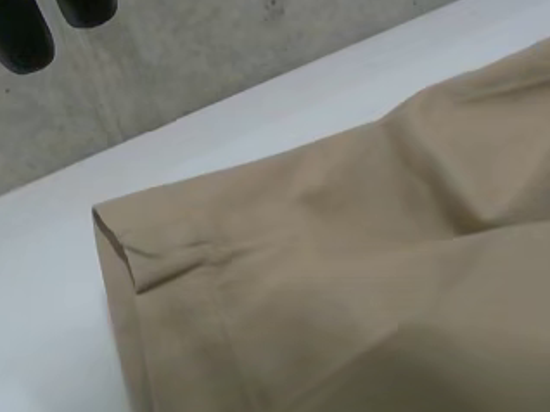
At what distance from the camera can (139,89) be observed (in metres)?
0.696

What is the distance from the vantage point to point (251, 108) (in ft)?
2.200

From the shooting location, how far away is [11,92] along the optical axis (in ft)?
2.095

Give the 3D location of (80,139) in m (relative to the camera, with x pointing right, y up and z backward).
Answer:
(-0.192, 0.066, -0.677)

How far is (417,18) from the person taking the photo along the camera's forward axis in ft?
2.725

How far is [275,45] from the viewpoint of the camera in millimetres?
758

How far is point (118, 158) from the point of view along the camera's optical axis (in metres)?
0.647

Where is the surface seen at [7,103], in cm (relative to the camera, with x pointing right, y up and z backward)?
(-24.9, 9.6, -63.9)

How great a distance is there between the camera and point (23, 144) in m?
0.652

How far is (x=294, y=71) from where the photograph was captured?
29.92 inches

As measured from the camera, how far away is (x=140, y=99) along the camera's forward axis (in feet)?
2.294

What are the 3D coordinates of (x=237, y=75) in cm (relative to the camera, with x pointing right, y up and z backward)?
(-4.0, 14.2, -74.3)
